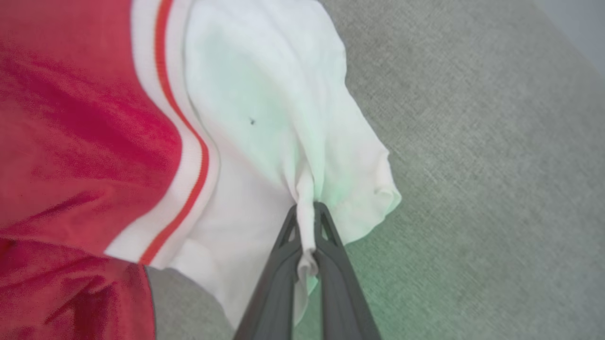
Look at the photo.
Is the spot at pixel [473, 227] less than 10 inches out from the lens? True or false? True.
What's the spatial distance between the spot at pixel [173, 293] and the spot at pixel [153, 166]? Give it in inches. 2.5 inches.
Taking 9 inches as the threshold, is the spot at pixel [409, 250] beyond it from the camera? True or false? False.
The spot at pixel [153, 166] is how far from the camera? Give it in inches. 4.4 inches.
